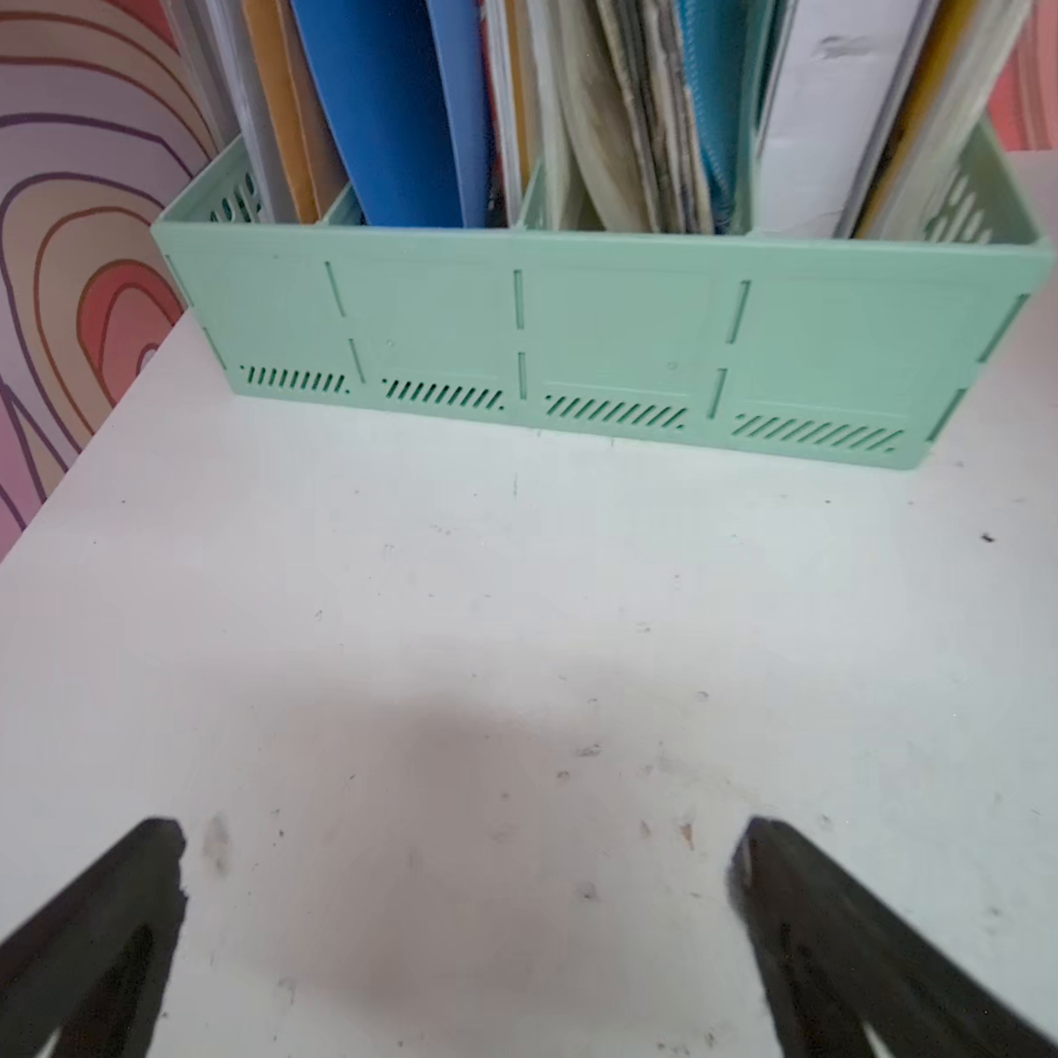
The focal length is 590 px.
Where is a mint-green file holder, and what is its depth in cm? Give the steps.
Location: (599, 320)
Edges: (191, 314), (1032, 295)
Apparent size = √((1032 - 191)² + (314 - 295)²) = 841 px
Actual size ≈ 32.0 cm
Distance = focal length · actual size / apparent size = 590 · 32.0 / 841 = 22.4 cm
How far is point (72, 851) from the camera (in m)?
0.196
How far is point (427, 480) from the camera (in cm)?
27.1
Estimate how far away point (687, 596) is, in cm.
22.3
